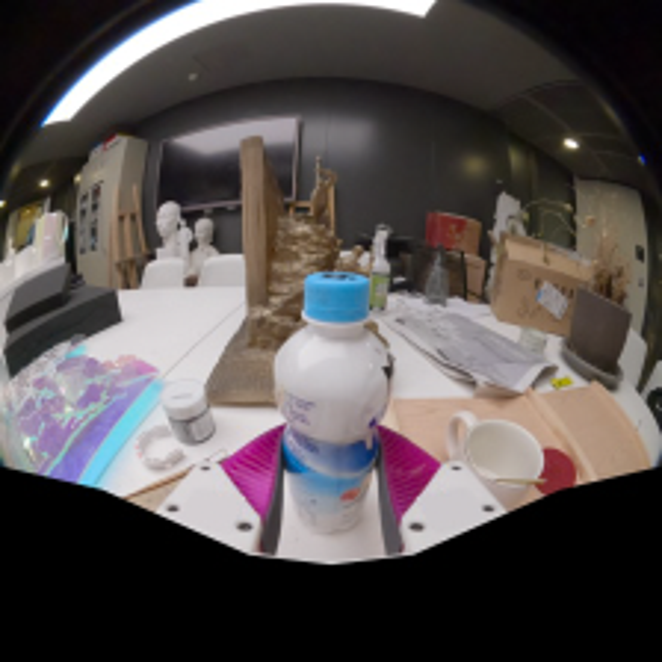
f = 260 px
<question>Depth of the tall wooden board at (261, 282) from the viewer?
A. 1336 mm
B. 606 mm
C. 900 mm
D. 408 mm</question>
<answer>D</answer>
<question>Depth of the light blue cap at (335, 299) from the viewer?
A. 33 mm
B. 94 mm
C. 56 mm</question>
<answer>B</answer>
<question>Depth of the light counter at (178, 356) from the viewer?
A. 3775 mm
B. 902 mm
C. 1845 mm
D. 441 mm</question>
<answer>D</answer>
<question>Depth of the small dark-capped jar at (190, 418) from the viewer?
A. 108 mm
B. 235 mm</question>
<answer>B</answer>
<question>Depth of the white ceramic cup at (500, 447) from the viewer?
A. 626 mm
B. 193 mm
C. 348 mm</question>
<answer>B</answer>
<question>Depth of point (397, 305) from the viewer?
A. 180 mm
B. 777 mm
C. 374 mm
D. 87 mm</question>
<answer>B</answer>
